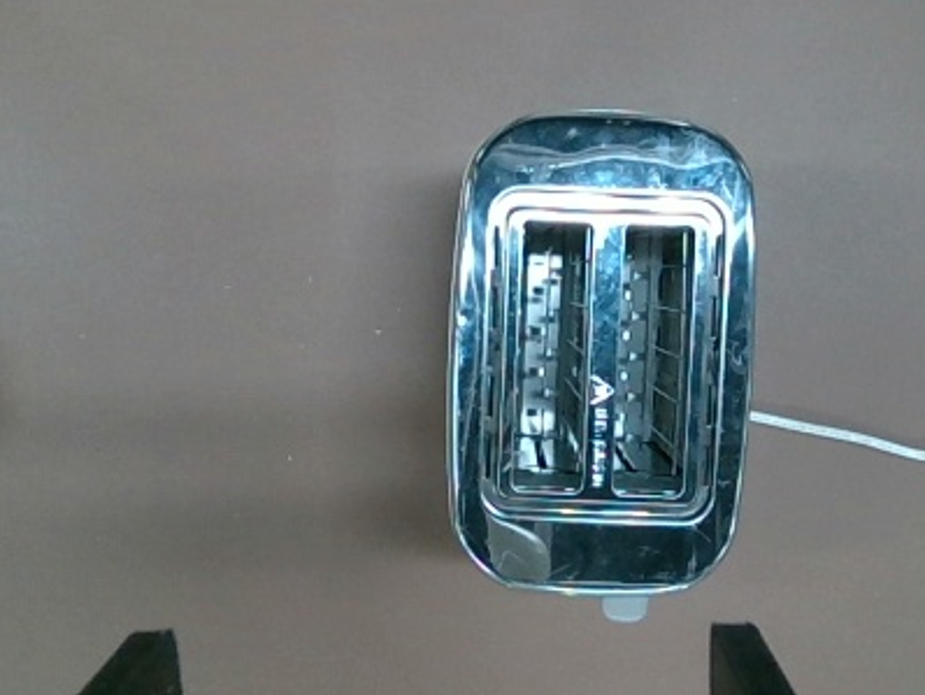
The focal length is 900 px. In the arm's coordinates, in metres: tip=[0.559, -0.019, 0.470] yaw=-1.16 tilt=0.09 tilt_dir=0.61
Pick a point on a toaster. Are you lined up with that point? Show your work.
Toaster: pixel (603, 382)
Going straight down, the gripper lands at: (489, 416)
Offset right in the image ≈ 0.059 m
Offset up in the image ≈ 0.017 m
Image right, in the arm's axes = (cos(yaw), sin(yaw)) = (cos(-1.16), sin(-1.16)) = (0.399, -0.917)
Image up, in the arm's axes = (-sin(yaw), cos(yaw)) = (0.917, 0.399)
Move = offset right × image right + offset up × image up = 0.059 × (0.399, -0.917) + 0.017 × (0.917, 0.399) = (0.039, -0.047) m
Goal = tip + move = (0.559, -0.019) + (0.039, -0.047) = (0.598, -0.066) m
Distance to move = √(0.039² + (-0.047)²) = 0.061 m
Lined up (within 0.02 m)? 0.061 ≥ 0.02, so no
